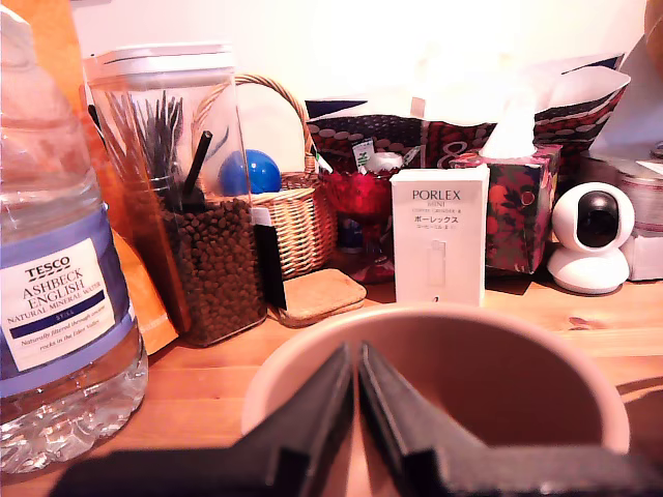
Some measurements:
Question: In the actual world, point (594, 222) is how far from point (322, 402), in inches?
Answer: About 15.0 in.

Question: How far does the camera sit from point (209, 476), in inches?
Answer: About 2.1 in.

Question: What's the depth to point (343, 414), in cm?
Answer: About 10.3 cm.

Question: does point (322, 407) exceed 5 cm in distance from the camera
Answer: Yes.

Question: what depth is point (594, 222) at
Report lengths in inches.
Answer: About 15.8 in.

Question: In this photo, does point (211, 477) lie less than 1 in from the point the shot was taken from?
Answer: No.

